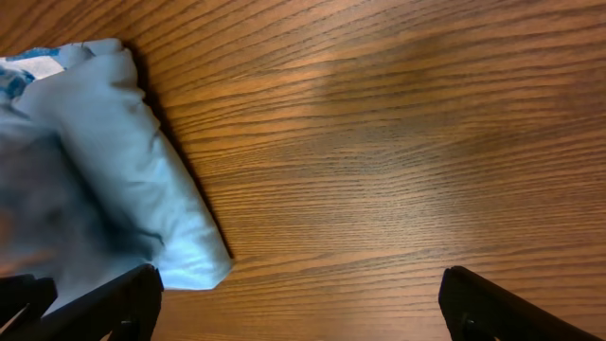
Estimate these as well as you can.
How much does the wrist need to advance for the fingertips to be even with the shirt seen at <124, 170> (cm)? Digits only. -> 14.9
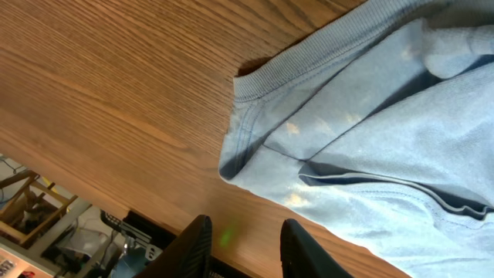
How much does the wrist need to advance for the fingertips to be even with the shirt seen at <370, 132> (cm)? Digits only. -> 8.2
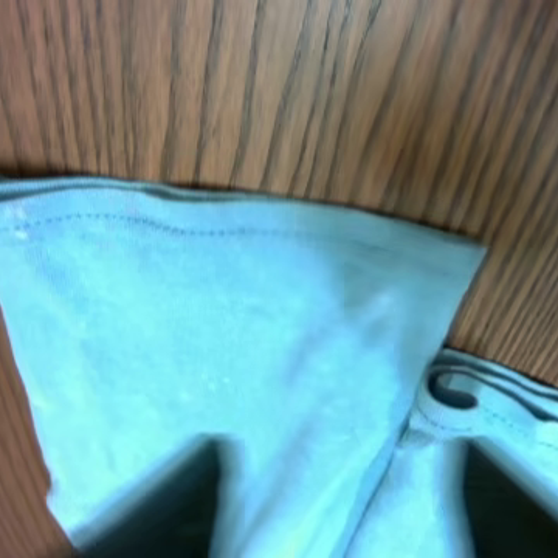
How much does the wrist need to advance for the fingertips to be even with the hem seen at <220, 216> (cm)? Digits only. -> 6.2
